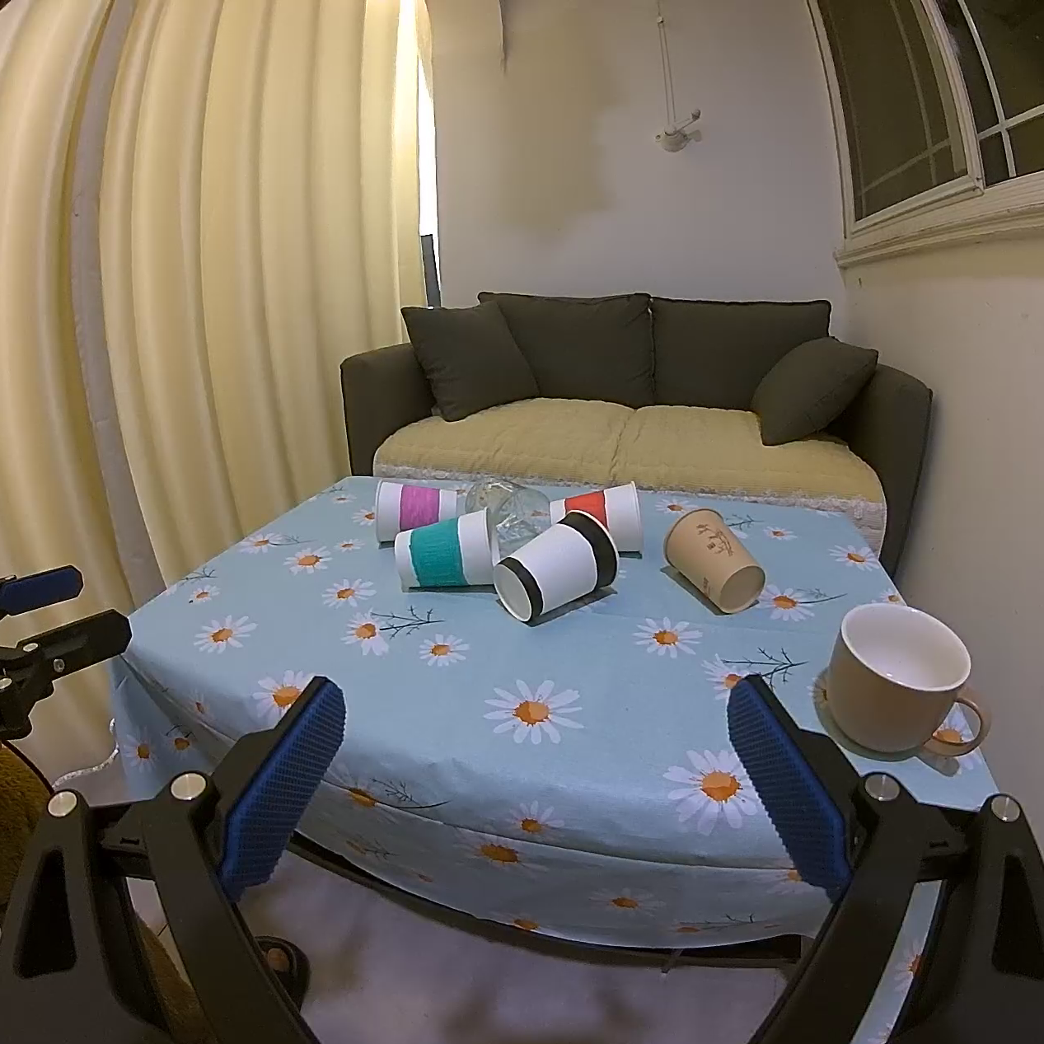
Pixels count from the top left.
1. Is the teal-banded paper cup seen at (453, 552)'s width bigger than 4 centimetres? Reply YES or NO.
YES.
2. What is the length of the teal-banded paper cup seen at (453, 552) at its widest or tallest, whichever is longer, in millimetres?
96
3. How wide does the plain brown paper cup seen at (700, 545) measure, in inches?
2.3
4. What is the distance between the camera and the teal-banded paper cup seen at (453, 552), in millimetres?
450
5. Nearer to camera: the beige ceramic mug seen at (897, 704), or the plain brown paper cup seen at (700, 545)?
beige ceramic mug
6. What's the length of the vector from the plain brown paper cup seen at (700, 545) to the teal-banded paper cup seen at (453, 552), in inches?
8.7
